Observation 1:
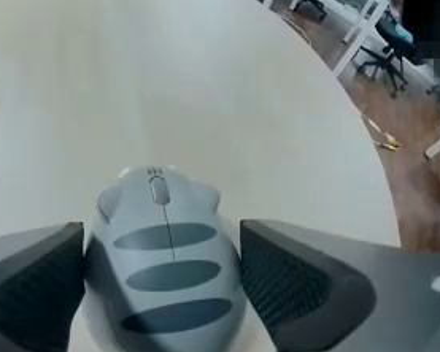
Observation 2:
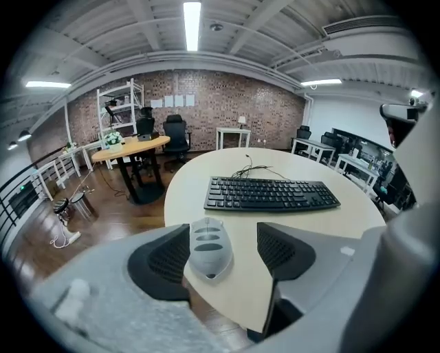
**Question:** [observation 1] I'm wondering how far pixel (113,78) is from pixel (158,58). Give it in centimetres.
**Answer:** 5.3

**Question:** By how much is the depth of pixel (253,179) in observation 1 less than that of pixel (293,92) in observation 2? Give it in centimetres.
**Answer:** 255.1

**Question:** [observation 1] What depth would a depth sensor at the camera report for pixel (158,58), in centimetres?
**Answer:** 20.0

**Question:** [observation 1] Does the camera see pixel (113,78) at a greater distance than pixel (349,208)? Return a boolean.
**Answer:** false

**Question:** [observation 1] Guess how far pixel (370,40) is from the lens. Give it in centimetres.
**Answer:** 259.4

